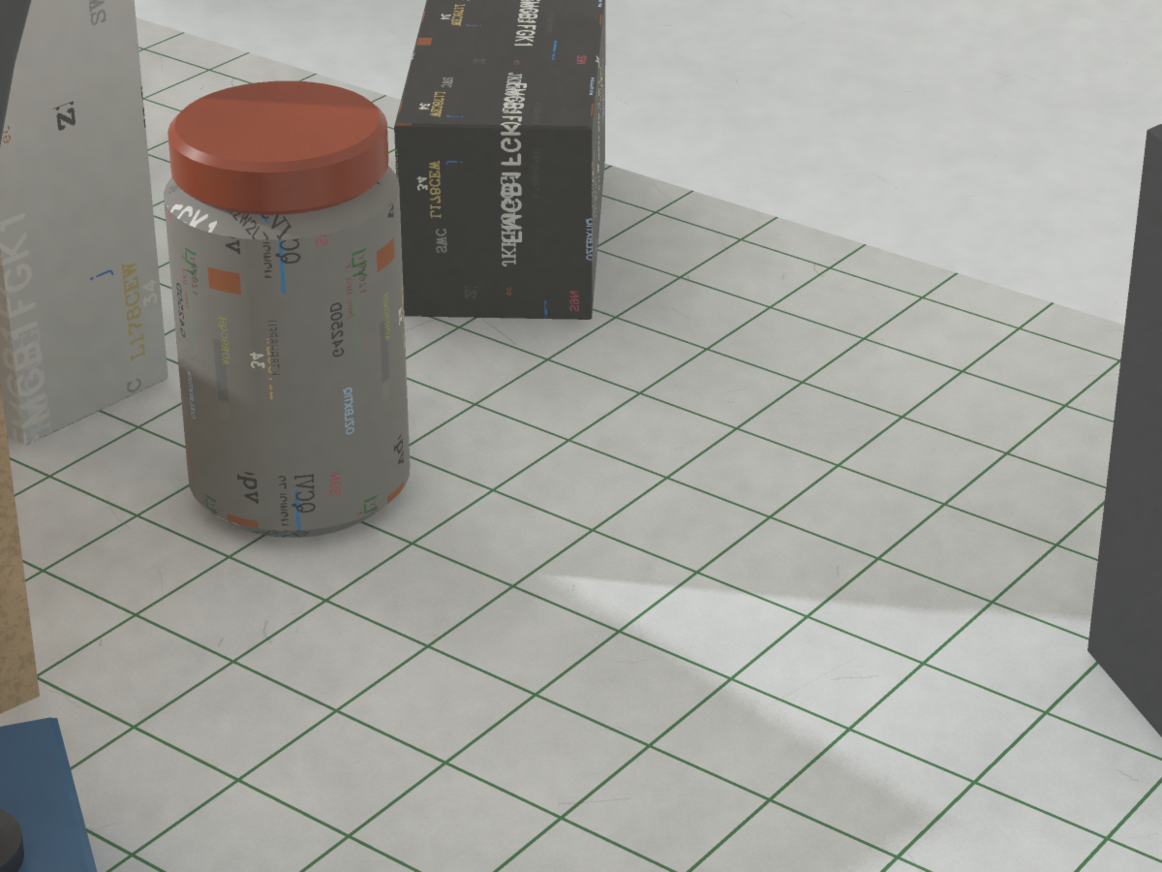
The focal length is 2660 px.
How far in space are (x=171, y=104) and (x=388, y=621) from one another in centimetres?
36.5

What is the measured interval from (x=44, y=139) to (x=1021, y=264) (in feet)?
6.49

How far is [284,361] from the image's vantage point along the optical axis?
0.71 m

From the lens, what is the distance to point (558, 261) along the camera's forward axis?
0.85m

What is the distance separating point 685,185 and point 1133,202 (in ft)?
1.53

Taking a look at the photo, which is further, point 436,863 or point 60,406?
point 60,406

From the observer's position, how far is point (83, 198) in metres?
0.77

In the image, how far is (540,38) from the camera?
888mm

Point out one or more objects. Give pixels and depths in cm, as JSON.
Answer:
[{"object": "box", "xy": [503, 159], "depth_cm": 83.0}]

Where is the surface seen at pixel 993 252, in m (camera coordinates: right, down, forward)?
(0.413, -0.184, 2.666)

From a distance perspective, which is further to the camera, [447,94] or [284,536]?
[447,94]

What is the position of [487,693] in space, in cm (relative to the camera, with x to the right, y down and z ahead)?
(-2.4, 6.6, 68.0)

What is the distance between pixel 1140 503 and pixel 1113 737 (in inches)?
2.37

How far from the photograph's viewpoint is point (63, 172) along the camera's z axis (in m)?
0.76

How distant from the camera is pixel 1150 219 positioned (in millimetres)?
624

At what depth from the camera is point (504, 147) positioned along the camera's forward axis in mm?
828

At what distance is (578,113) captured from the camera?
833 millimetres

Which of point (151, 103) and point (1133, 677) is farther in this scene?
point (151, 103)
